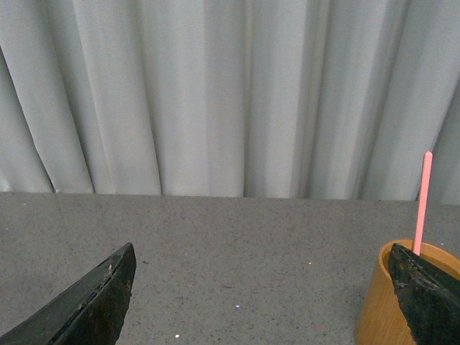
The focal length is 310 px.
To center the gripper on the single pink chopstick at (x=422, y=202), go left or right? Right
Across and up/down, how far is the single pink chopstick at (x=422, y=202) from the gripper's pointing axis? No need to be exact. 7 inches right, 4 inches down
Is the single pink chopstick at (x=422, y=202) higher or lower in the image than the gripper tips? Higher
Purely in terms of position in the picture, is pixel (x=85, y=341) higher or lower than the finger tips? Lower
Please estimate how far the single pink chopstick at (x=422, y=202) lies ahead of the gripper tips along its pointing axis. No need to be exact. Roughly 7 inches
